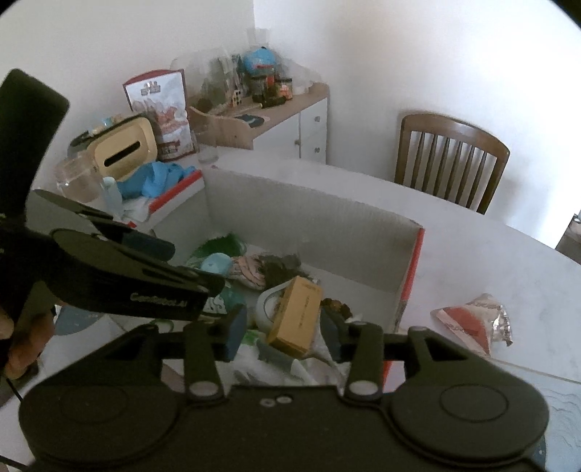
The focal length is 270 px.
Which is the more distant of the spot at pixel (401, 29) and the spot at pixel (423, 202)?
Answer: the spot at pixel (401, 29)
How far away does the spot at pixel (389, 277) sit from the point where this was shot? Roughly is fine.
Answer: roughly 285 mm
What's the camera's distance to the spot at pixel (273, 66)? Roughly is fine.
Answer: roughly 900 mm
camera to the spot at pixel (386, 61) distance pls
Roughly is fine.
Answer: roughly 800 mm
When you look at this photo, can you tell me which of the two, the spot at pixel (222, 195) or the spot at pixel (282, 60), is positioned farther away from the camera that took it?
Answer: the spot at pixel (282, 60)
Now find how far the spot at pixel (222, 195) is from the spot at pixel (389, 277). Roughly is fine.
Answer: roughly 229 mm
